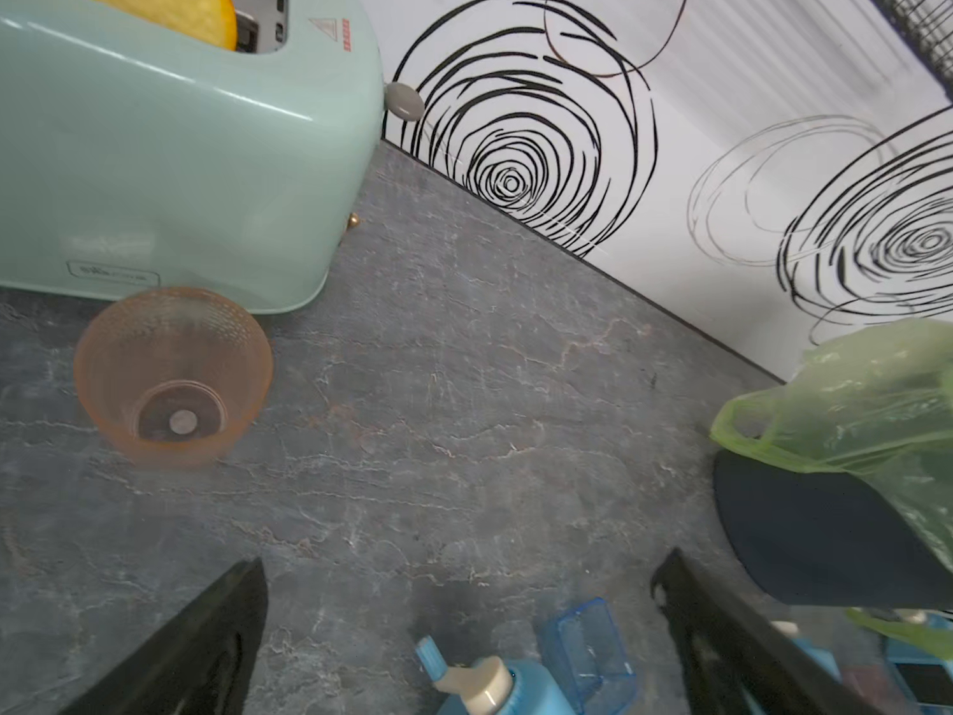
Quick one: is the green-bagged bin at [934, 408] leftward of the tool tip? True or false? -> False.
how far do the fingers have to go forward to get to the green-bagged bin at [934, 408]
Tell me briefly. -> About 0.197 m along the axis.
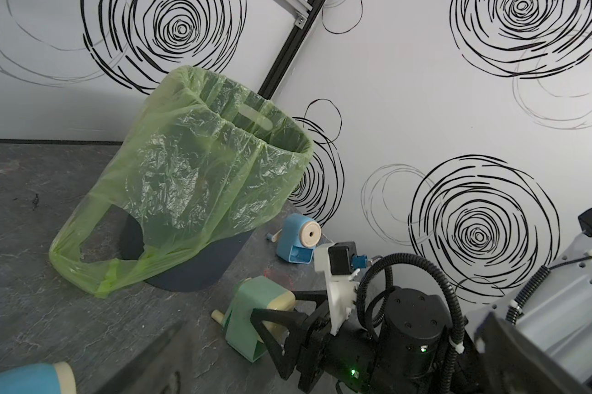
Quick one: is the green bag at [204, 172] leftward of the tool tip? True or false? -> True.
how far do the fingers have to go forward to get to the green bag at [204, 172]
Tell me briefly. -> About 0.220 m along the axis.
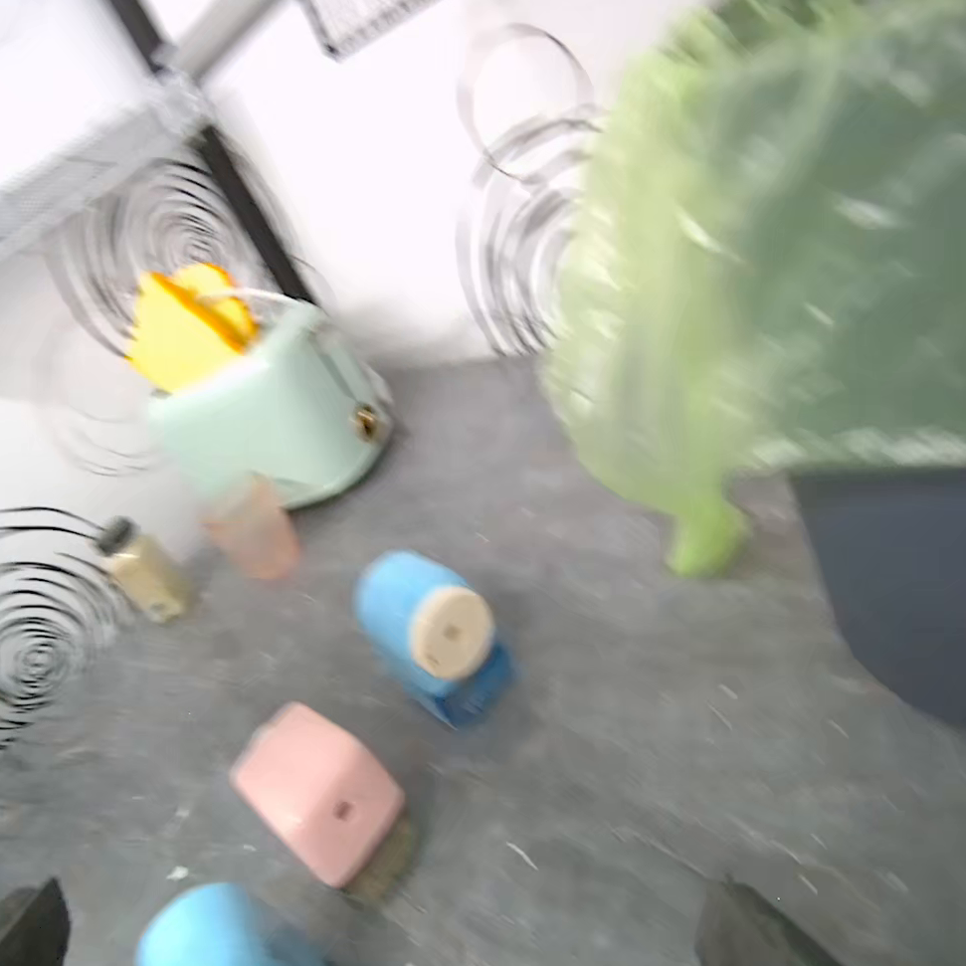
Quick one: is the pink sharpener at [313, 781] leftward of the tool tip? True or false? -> True.
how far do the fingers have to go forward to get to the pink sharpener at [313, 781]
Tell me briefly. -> About 0.165 m along the axis.
